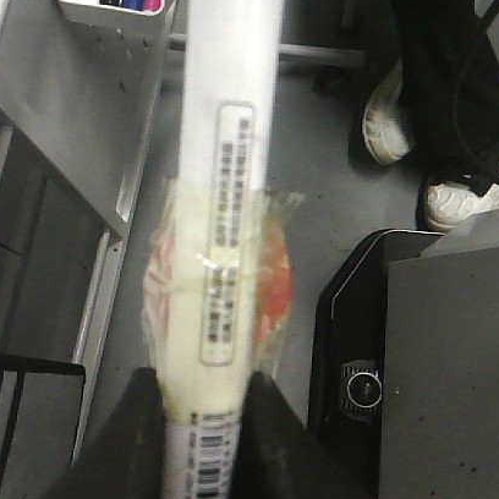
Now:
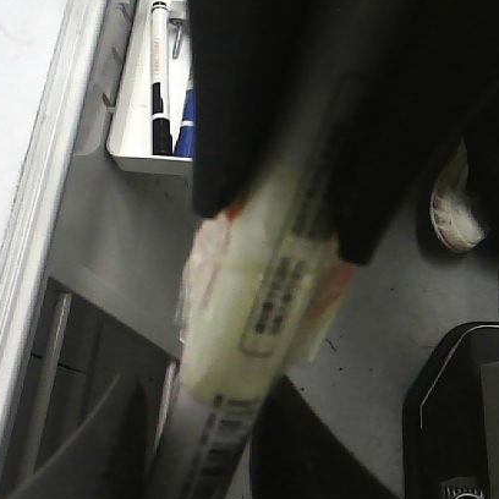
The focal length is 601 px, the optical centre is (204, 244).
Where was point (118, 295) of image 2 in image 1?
[58, 145]
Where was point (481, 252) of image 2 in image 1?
[404, 166]
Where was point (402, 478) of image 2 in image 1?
[311, 362]
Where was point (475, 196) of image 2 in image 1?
[405, 110]
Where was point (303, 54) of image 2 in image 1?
moved
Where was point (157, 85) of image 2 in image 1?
out of view
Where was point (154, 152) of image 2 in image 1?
[101, 0]
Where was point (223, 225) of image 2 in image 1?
moved
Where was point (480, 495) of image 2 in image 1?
[375, 374]
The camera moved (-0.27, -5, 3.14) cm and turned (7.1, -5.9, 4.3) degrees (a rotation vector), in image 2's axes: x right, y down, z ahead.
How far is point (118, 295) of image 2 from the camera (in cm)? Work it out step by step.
Same point in image 1: (58, 145)
Lens distortion: small
Corrected for the turn = (58, 145) rotated by (-7.1, 5.9, -4.3) degrees = (119, 230)
Shift in y = 230 - 295 = -65 px
Pixels from centre = 230 - 244 = -14 px
Depth = (focal length * move down - pixels from centre * move ahead) / shift = (601 * (-5) - (-14) * 3.14) / (-65) = (-3005 - (-43.96)) / (-65) = -2961.04 / (-65) = 45.6 cm
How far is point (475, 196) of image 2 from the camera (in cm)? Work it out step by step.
Same point in image 1: (405, 110)
Lens distortion: small
Corrected for the turn = (405, 110) rotated by (-7.1, 5.9, -4.3) degrees = (463, 166)
Shift in y = 166 - 196 = -30 px
Pixels from centre = 166 - 244 = -78 px
Depth = (focal length * move down - pixels from centre * move ahead) / shift = (601 * (-5) - (-78) * 3.14) / (-30) = (-3005 - (-244.92)) / (-30) = -2760.08 / (-30) = 92.0 cm
